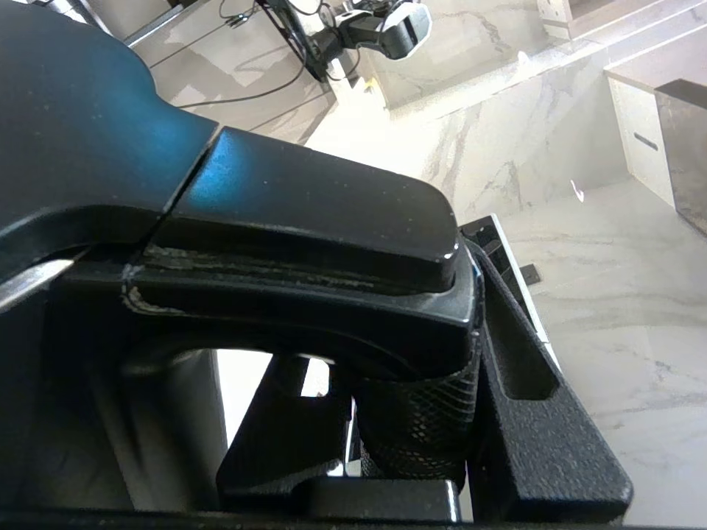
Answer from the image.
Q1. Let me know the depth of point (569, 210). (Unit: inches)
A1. 56.8 inches

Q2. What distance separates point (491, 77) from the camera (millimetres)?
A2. 1655 millimetres

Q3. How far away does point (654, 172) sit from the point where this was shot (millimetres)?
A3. 1262 millimetres

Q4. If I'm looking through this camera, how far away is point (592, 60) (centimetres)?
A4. 133.4 centimetres

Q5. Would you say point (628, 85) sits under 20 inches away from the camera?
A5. no

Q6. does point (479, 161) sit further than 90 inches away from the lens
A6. no

